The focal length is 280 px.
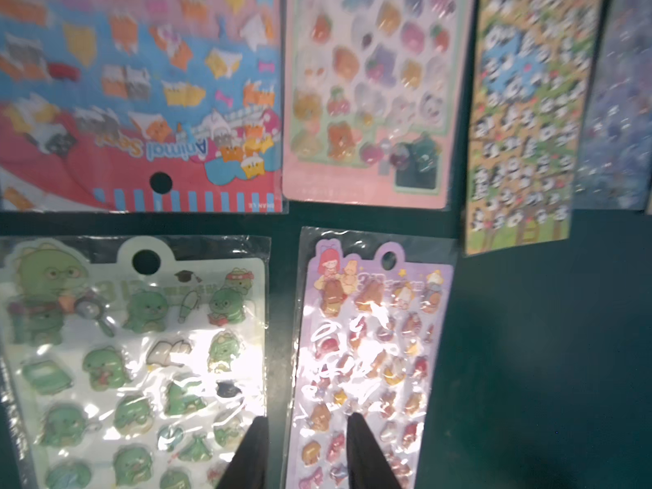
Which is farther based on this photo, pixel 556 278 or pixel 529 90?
pixel 556 278

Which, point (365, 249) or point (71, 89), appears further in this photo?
point (365, 249)

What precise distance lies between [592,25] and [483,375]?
21.9cm

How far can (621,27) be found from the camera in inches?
7.72

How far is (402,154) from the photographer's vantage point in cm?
14.5

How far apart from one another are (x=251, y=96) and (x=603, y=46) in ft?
0.745

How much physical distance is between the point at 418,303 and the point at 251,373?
0.335 ft

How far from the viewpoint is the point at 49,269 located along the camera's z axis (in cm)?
9.2

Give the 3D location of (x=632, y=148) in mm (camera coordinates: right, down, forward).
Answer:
(229, -67, 227)

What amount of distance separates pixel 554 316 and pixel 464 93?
0.599ft

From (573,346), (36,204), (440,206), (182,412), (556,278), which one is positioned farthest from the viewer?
(573,346)

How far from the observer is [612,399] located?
11.84 inches

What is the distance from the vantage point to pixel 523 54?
167mm

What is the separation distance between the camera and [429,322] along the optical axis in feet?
0.570

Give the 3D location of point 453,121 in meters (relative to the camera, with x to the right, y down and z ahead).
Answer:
(0.067, -0.061, 0.155)

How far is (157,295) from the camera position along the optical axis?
108 millimetres

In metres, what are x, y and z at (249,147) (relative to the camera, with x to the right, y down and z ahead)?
(-0.032, -0.037, 0.114)

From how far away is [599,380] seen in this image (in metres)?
0.281

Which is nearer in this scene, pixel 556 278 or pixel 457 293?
pixel 457 293

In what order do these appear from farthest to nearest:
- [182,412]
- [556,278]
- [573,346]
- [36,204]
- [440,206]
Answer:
[573,346] → [556,278] → [440,206] → [182,412] → [36,204]

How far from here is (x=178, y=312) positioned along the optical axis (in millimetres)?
112

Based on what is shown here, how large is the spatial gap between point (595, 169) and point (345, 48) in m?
0.205

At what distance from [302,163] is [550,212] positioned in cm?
18.2
